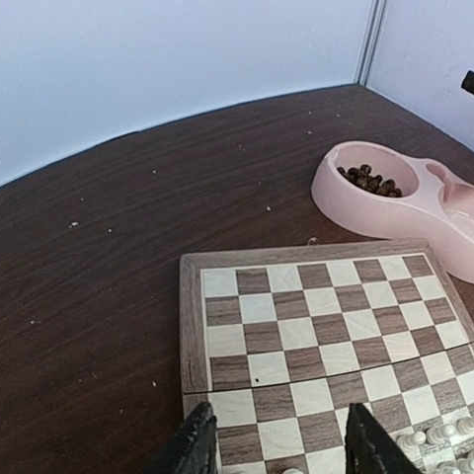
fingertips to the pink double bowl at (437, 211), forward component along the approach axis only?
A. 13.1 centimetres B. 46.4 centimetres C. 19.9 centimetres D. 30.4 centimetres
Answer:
D.
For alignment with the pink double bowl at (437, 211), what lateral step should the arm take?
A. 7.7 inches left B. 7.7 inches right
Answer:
B.
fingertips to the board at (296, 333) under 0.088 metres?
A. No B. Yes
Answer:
A.
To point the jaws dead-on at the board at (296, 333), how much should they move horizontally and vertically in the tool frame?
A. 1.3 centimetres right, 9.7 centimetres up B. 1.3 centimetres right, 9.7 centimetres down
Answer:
B.
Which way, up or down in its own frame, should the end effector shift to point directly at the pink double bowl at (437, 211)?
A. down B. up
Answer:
A.
